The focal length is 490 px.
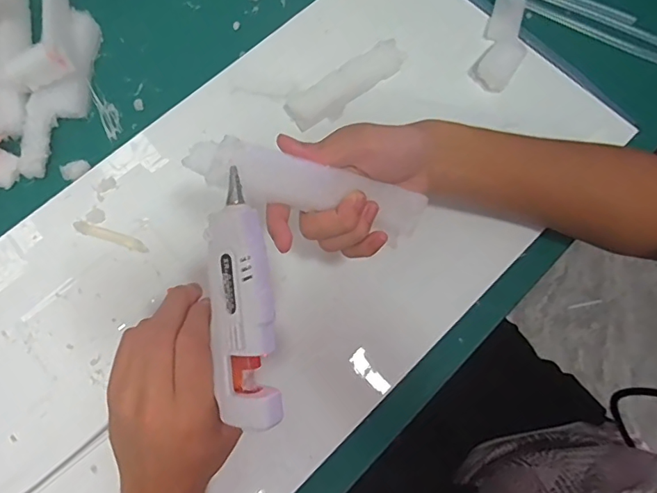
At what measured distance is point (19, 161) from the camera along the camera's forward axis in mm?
385

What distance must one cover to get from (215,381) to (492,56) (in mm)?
387

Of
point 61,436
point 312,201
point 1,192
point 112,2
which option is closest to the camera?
point 312,201

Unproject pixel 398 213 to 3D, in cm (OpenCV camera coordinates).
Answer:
(4.8, -2.6, 35.7)

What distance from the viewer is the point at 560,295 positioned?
1209mm

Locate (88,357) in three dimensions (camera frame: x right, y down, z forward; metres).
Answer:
(-0.187, 0.085, 0.368)

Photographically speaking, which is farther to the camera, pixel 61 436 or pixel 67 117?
pixel 67 117

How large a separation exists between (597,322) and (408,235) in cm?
104.5

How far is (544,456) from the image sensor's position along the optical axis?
1.467ft

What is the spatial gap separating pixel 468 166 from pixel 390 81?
134 millimetres

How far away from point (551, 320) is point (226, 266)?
1.112 m

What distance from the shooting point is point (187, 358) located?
26.7 centimetres

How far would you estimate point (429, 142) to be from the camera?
35.3cm

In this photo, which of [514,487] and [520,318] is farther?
[520,318]

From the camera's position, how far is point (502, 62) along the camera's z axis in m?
0.464

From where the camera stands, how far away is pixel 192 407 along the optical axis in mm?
267

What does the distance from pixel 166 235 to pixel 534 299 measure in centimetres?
102.5

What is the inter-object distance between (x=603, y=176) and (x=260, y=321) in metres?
0.288

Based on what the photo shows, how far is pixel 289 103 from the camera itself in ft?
1.395

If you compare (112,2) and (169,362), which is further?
(112,2)

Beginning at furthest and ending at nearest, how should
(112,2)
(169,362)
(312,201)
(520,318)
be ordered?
(520,318)
(112,2)
(312,201)
(169,362)

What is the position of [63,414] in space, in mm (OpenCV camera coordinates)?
(-199, 124, 359)

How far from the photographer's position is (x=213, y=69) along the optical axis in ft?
1.468
